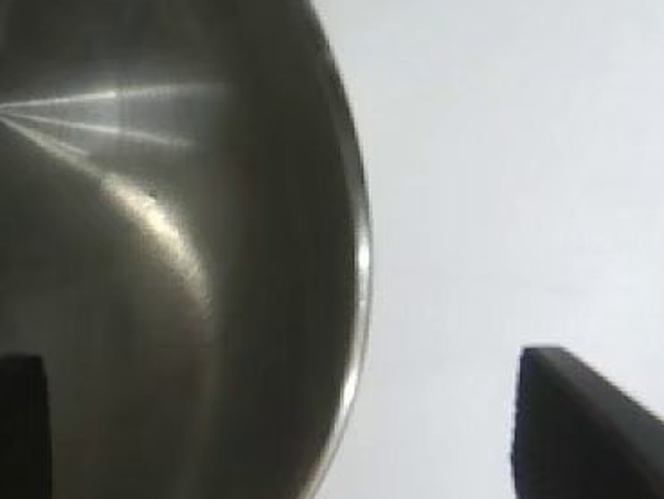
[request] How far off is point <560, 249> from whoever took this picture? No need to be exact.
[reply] about 27 centimeters
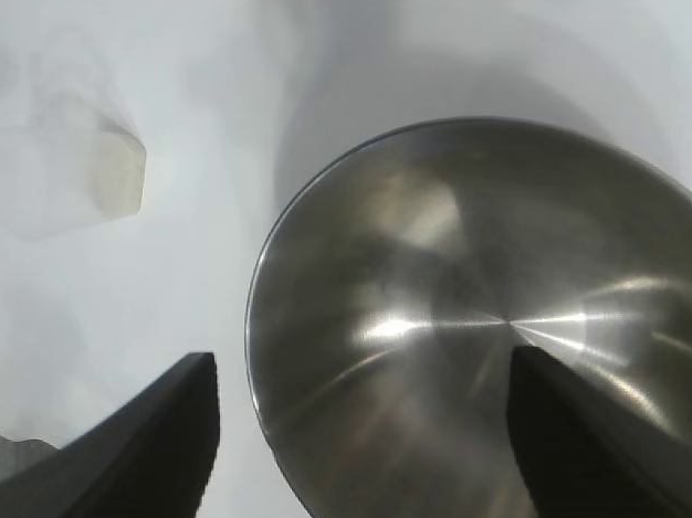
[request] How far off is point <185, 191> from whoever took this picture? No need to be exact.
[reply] about 38 centimeters
